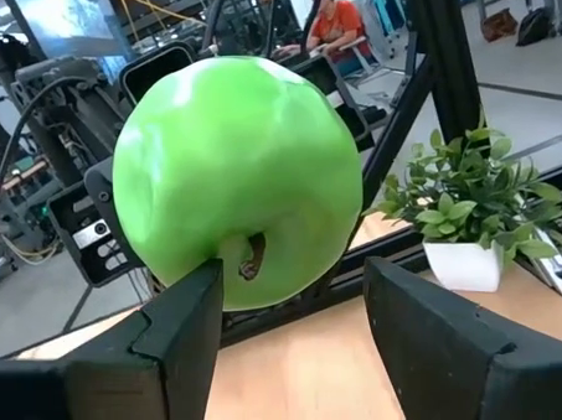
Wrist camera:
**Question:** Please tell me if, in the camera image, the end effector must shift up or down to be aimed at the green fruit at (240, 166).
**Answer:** Up.

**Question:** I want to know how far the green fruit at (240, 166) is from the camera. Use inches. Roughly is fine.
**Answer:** 4in.

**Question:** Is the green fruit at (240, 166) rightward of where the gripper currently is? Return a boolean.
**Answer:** False

